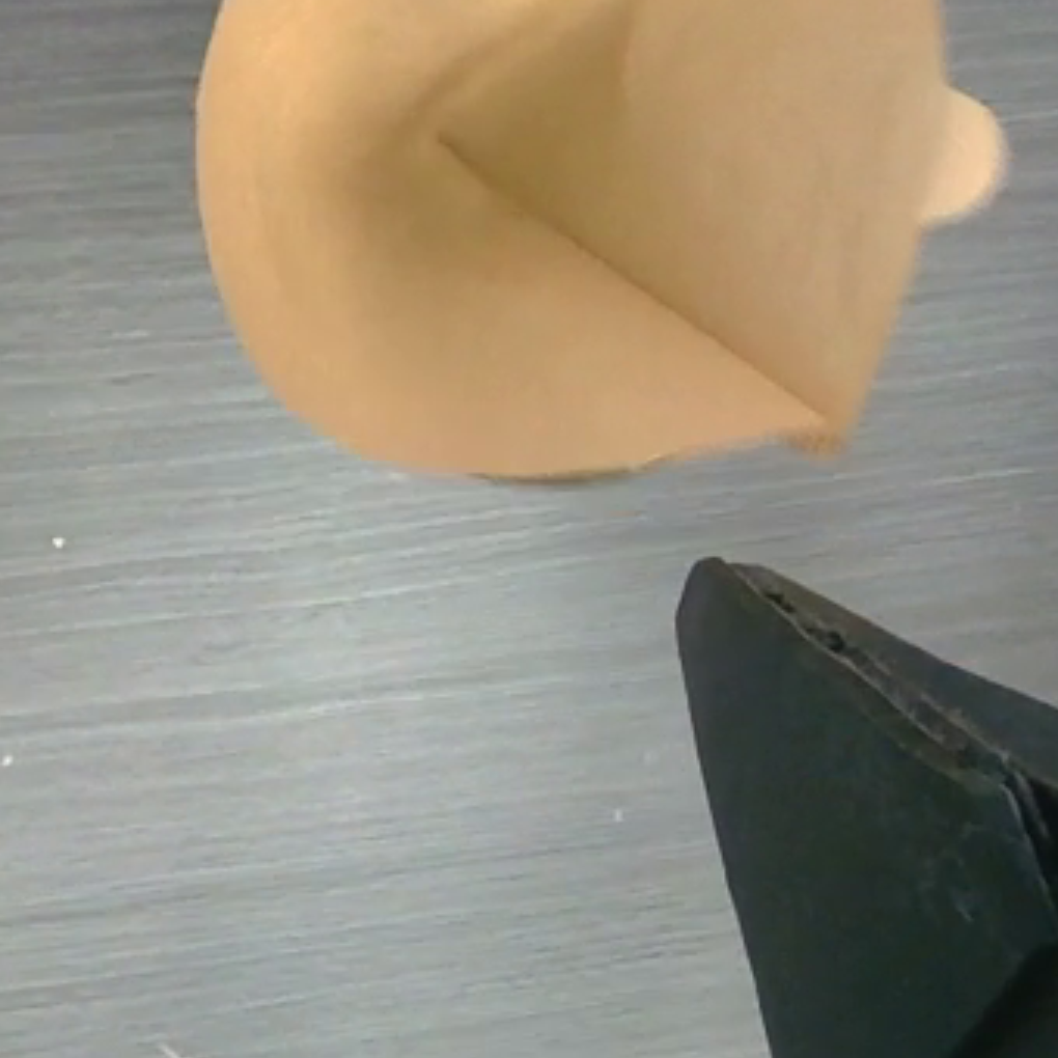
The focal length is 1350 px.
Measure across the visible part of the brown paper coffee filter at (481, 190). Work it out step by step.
True size ≈ 11.0 cm
Edge pixels: (222, 298), (938, 2)
Size in pixels = sqrt((938 - 222)^2 + (298 - 2)^2) = 775 px
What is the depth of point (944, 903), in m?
0.088
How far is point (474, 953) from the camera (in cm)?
46.1
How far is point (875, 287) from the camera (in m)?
0.197
